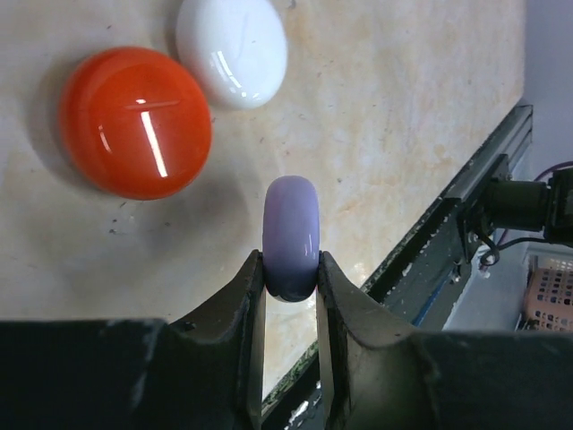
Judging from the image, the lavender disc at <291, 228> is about 0.045 meters long.
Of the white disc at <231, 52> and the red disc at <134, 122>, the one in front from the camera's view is the red disc.
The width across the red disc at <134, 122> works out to 0.048 meters.
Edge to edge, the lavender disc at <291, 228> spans 0.019 meters.
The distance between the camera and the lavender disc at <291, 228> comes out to 0.116 meters.
